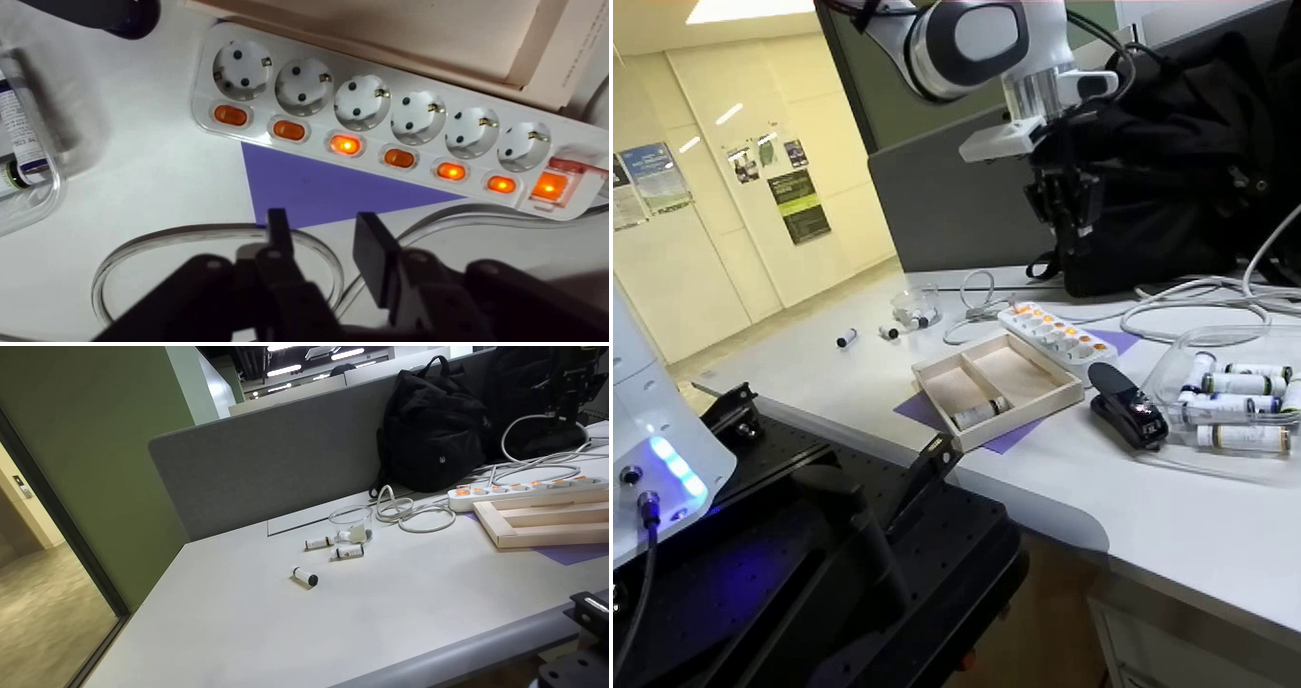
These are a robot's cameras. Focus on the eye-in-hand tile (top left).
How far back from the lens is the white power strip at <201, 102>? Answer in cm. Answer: 27.8 centimeters.
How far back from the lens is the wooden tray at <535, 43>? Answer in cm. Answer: 29.7 centimeters.
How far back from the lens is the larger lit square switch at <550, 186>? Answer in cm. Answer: 31.5 centimeters.
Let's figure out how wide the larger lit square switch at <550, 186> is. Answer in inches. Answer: 0.9 inches.
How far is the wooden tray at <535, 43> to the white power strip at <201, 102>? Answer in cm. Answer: 24.2 centimeters.
